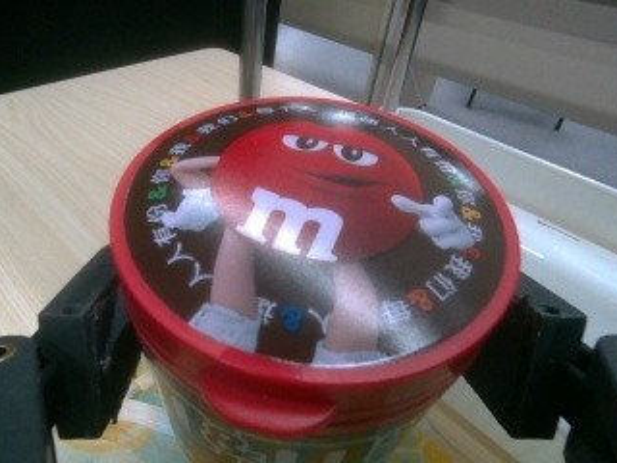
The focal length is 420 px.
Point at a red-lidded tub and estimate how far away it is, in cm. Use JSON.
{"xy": [315, 236], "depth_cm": 6.5}
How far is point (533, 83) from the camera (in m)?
1.578
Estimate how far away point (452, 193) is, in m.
0.075
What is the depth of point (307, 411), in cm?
5.2
